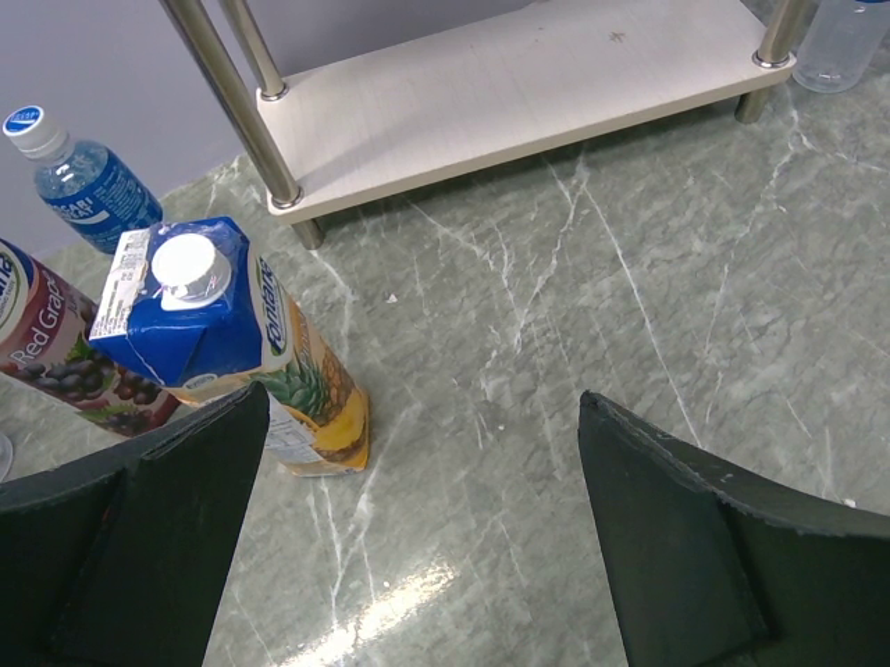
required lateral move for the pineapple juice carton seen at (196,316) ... Left.
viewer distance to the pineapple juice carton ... 24.2cm.
